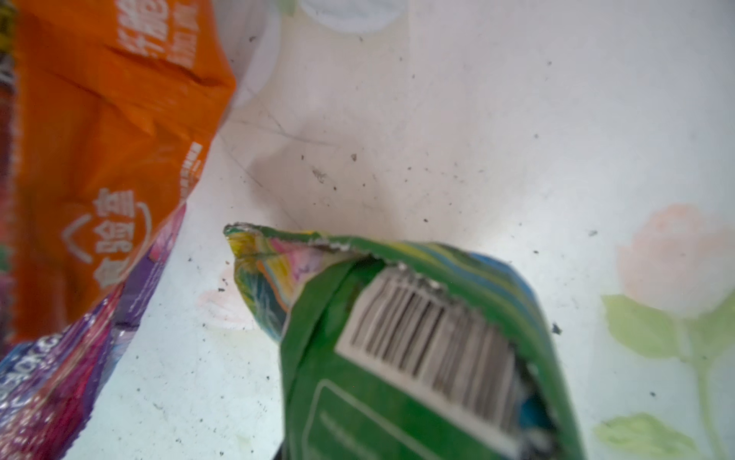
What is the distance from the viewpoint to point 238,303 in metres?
0.135

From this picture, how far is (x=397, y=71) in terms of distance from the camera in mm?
101

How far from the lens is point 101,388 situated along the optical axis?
11.2 centimetres

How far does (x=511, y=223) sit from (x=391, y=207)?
5.0 centimetres

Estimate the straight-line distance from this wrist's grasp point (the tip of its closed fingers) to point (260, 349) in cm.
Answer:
7.0

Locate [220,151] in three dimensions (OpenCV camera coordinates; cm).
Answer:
(-6.4, -4.0, 11.8)

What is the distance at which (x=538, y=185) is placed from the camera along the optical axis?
103 mm

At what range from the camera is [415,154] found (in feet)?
0.350

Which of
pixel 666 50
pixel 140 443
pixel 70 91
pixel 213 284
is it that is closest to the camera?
pixel 70 91

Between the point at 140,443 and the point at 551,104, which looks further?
the point at 140,443

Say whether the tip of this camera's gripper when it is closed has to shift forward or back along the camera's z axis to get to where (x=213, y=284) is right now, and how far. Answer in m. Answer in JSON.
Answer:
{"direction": "forward", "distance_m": 0.040}

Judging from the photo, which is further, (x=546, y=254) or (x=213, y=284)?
(x=213, y=284)

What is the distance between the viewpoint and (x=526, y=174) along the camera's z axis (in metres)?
0.102

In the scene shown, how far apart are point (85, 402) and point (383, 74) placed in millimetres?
173

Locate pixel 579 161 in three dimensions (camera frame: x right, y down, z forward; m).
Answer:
(0.084, -0.030, 0.099)

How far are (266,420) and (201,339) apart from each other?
5.9 cm

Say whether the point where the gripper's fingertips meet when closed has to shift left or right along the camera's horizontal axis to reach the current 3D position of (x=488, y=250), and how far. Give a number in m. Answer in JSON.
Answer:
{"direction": "right", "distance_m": 0.057}

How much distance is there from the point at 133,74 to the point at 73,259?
0.047m

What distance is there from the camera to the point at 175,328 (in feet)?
0.477

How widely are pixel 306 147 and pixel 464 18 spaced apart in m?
0.075

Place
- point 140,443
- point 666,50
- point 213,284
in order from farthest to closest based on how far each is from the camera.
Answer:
point 140,443
point 213,284
point 666,50

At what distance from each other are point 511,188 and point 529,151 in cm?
1.4

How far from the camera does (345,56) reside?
0.102 meters

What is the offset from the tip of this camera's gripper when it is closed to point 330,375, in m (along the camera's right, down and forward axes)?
(-0.005, -0.026, -0.042)

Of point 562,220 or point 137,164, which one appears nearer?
point 137,164

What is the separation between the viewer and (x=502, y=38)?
93mm

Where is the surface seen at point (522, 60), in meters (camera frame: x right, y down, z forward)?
(0.059, -0.063, 0.094)
